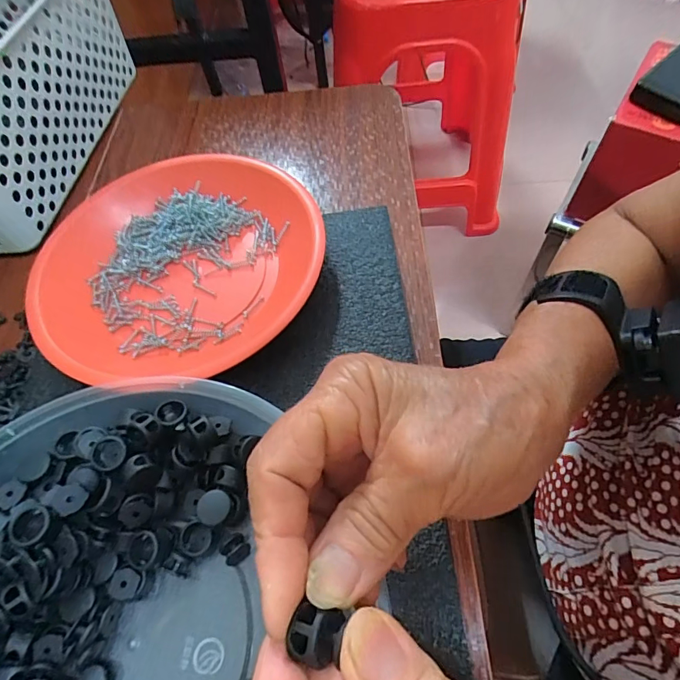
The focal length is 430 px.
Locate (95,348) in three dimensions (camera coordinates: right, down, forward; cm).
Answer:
(-15.4, 0.6, 27.5)

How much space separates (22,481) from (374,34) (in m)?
0.724

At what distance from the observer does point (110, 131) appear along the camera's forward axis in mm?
427

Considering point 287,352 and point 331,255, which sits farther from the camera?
point 331,255

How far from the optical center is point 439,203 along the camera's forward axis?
2.965 ft

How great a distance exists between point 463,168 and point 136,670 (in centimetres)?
118.9

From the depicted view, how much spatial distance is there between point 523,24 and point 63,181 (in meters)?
1.110

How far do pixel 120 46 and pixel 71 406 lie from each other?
39.2 centimetres

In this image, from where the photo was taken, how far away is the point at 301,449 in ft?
0.455

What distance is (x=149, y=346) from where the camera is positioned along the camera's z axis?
28.1 cm

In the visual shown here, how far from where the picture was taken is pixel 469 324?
88.6 centimetres

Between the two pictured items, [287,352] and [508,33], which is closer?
[287,352]

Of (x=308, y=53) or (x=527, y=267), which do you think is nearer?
(x=527, y=267)

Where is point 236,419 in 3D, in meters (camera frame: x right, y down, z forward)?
(-0.056, 0.043, 0.233)

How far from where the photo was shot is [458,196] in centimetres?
88.6

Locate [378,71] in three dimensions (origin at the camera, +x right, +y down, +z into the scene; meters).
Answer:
(0.068, -0.478, 0.757)

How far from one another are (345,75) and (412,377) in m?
0.812

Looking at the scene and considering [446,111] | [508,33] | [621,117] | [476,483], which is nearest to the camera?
[476,483]

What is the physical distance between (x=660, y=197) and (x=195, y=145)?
37.2 cm

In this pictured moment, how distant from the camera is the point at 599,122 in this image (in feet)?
4.191

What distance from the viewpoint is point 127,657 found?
0.666 feet

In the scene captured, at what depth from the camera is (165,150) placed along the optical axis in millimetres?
408

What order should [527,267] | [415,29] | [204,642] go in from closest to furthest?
[204,642]
[415,29]
[527,267]
